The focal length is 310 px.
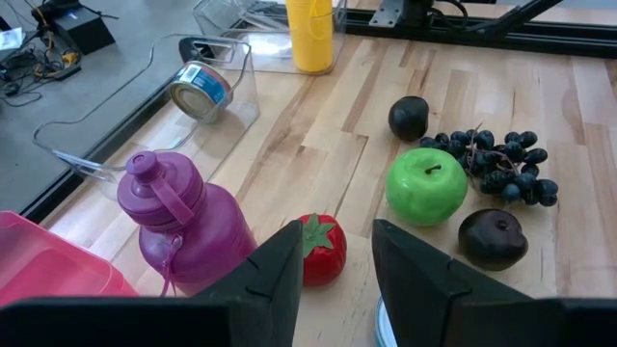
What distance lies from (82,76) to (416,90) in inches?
110.37

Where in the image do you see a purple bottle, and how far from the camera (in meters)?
(183, 222), 0.176 meters

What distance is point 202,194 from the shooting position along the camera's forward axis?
0.192 metres

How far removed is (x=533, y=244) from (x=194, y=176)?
0.332 meters

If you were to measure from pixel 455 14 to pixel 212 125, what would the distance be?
1.694ft

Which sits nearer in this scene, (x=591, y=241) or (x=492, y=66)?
(x=591, y=241)

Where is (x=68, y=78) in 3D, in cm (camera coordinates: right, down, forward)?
(-188.6, -76.2, 240.4)

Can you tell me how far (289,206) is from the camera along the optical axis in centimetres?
37.8

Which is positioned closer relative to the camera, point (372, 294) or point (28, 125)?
point (372, 294)

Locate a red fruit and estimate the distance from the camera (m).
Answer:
(323, 248), 0.273 m

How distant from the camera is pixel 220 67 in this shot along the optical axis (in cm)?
60.3

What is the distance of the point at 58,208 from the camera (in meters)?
0.414

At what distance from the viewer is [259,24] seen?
0.702m

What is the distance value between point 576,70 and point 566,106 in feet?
0.324

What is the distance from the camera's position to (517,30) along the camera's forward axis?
55.1cm

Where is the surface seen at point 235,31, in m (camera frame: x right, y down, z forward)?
(-0.166, -0.318, 0.682)

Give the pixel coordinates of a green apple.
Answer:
[427, 183]

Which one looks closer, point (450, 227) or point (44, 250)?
point (450, 227)

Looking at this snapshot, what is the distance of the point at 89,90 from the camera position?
2262mm

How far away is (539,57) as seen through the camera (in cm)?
51.9
